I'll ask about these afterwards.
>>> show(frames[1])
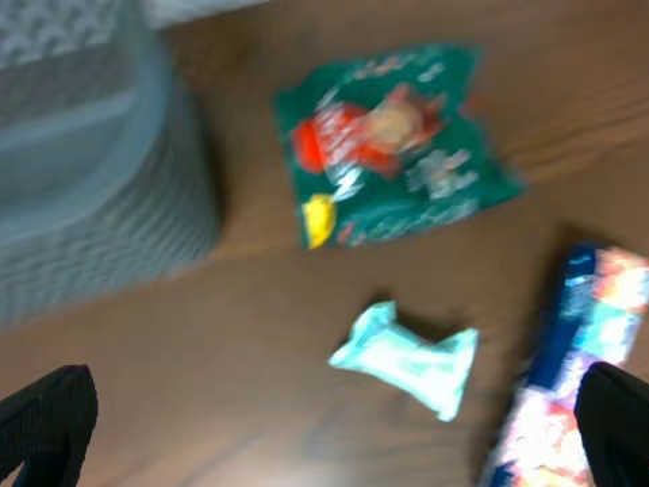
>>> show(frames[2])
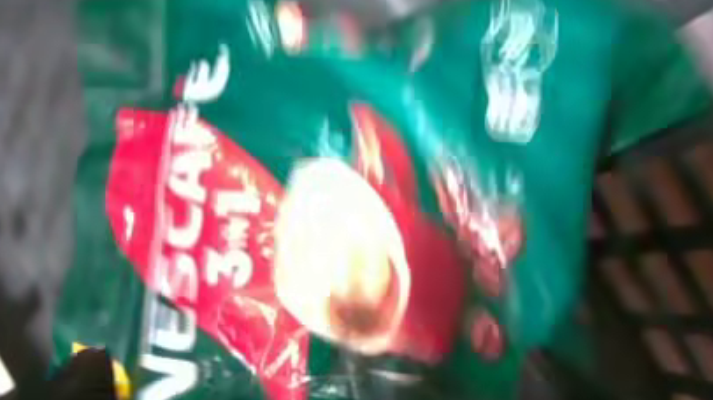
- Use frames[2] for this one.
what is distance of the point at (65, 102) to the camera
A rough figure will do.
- ~224 mm
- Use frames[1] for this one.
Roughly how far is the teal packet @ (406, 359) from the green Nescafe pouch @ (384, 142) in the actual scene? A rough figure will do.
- ~217 mm
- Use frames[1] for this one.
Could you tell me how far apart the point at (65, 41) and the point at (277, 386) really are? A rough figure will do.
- ~418 mm
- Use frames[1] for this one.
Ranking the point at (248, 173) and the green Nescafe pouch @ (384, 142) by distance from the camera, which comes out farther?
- the point at (248, 173)
